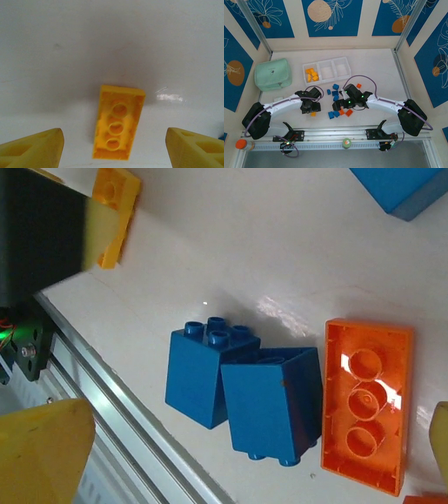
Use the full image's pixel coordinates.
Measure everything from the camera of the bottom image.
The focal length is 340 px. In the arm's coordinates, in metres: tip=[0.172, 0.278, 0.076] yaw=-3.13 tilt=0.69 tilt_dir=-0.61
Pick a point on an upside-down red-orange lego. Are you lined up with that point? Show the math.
Upside-down red-orange lego: at (365, 404)
Spot straight below the gripper: (334, 369)
Gap right in the image ~ 0.012 m
Gap up in the image ~ -0.013 m
Image right, in the arm's axes = (cos(yaw), sin(yaw)) = (cos(-3.13), sin(-3.13)) = (-1.000, -0.012)
Image up, in the arm's axes = (-sin(yaw), cos(yaw)) = (0.012, -1.000)
Move = gap right * image right + gap up * image up = 0.012 * (-1.000, -0.012) + (-0.013) * (0.012, -1.000) = (-0.012, 0.013) m
Target = tip + move = (0.172, 0.278) + (-0.012, 0.013) = (0.160, 0.291) m
Length of the move = sqrt((-0.012)**2 + 0.013**2) = 0.018 m
Lined up (within 0.02 m)? 0.018 < 0.02, so yes
